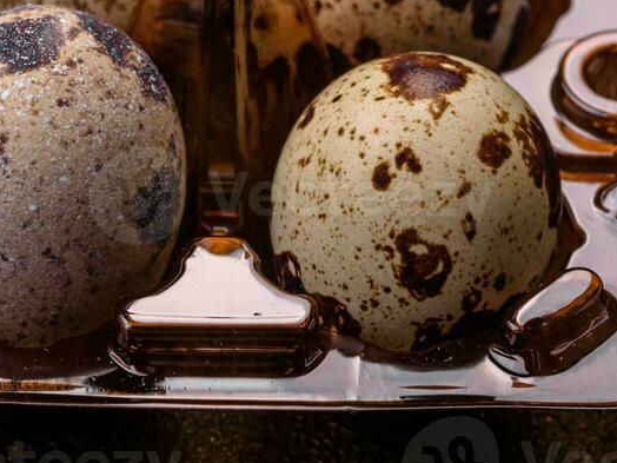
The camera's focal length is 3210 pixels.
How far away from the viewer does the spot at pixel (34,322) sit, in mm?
288
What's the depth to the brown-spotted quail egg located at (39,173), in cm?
28.2
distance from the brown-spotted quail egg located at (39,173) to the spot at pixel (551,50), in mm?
61
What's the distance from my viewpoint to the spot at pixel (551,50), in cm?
31.8
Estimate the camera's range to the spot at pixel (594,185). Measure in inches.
12.1
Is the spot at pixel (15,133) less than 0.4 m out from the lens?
yes
